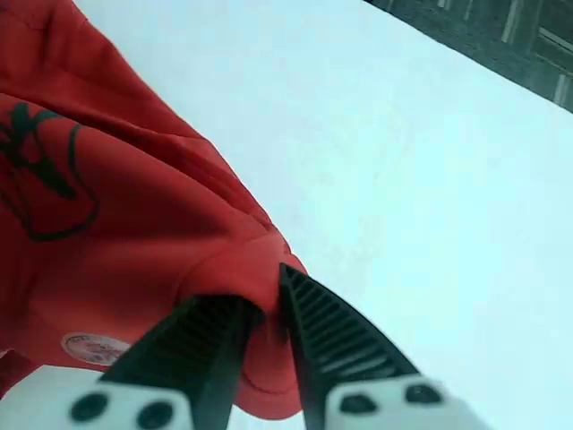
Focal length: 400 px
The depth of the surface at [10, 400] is 0.24 m.
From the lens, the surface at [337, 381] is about 0.08 m away.
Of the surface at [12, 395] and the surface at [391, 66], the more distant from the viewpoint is the surface at [391, 66].
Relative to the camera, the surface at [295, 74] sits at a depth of 0.30 m.
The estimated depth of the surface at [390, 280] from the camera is 0.30 m.
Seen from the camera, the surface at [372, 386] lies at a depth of 0.08 m.
